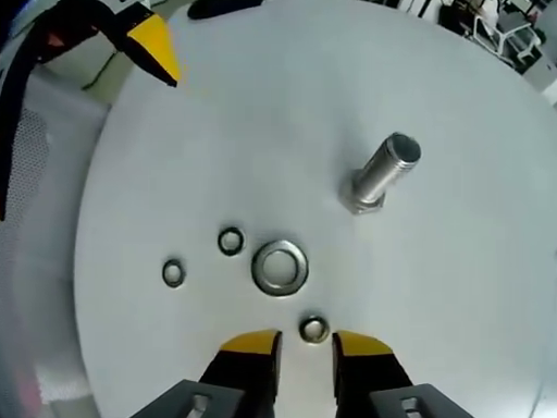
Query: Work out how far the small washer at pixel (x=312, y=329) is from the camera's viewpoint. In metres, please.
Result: 0.136
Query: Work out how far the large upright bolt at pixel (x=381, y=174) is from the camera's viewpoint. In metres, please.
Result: 0.111
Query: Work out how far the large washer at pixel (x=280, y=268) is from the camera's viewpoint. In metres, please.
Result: 0.142
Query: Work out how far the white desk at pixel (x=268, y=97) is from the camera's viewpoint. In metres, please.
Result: 0.170
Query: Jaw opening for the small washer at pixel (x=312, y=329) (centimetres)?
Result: 1.9
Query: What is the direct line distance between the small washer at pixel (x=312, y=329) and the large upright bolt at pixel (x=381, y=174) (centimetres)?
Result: 10.0
